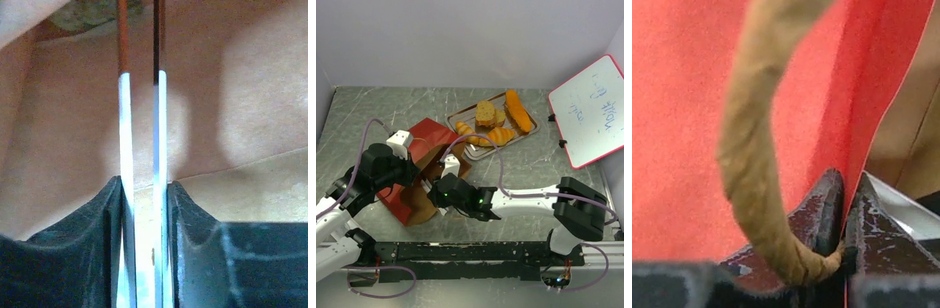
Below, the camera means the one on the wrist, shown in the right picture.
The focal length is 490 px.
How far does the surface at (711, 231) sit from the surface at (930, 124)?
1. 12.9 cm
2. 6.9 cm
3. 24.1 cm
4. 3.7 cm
1
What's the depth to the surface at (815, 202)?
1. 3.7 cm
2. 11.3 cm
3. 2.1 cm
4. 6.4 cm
2
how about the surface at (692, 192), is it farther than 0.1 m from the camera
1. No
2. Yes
2
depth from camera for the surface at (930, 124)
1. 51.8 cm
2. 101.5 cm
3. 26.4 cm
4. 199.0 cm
3
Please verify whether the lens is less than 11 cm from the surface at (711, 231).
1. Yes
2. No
2
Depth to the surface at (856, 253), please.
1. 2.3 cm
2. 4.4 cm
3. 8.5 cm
3
